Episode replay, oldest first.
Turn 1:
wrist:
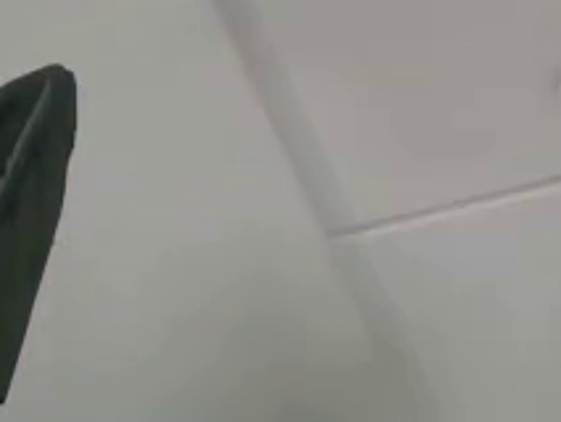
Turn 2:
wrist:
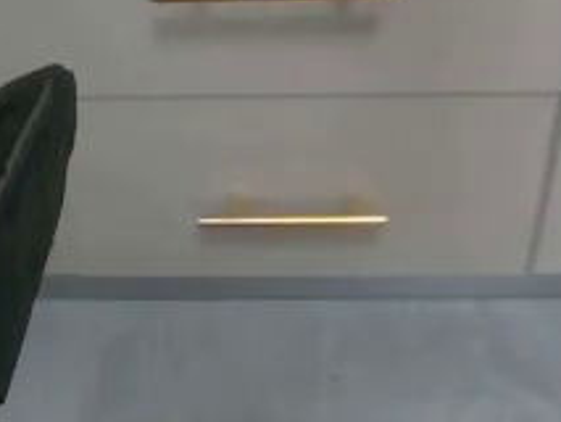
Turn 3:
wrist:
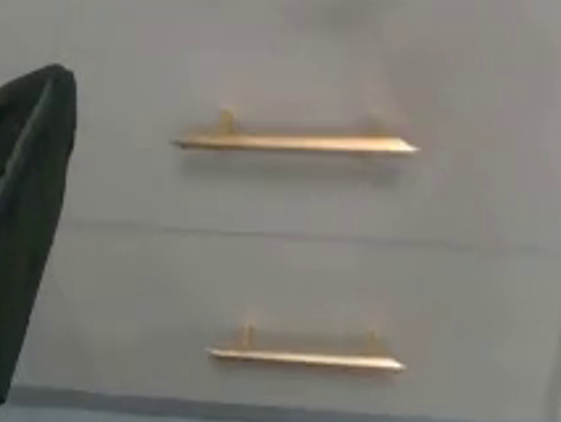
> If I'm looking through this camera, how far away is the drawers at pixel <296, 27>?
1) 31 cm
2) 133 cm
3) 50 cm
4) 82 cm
3) 50 cm
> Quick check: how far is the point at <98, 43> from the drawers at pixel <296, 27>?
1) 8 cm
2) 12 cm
2) 12 cm
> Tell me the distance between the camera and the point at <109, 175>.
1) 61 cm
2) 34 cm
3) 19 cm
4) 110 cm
1) 61 cm
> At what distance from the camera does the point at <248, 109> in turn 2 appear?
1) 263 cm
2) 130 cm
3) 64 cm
3) 64 cm
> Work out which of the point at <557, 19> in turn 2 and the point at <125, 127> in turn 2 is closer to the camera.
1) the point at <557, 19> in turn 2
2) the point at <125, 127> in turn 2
1) the point at <557, 19> in turn 2
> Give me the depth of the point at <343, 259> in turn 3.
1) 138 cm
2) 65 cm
2) 65 cm
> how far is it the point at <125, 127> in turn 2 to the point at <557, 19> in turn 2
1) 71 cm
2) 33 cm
2) 33 cm
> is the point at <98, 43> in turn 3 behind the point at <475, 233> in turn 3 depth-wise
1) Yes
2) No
2) No
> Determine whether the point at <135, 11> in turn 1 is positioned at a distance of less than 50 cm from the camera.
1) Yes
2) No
1) Yes
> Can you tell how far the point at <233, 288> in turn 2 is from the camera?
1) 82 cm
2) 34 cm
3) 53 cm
1) 82 cm
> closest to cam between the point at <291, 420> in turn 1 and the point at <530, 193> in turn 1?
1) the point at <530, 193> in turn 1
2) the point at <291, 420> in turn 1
1) the point at <530, 193> in turn 1
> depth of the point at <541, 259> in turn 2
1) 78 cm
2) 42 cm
1) 78 cm
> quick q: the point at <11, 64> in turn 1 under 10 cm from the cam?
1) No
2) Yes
1) No
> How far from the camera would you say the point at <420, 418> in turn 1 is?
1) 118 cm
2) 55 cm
2) 55 cm
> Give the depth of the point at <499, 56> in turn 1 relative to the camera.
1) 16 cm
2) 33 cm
2) 33 cm
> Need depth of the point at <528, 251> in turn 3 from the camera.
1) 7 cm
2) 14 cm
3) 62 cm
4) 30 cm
3) 62 cm
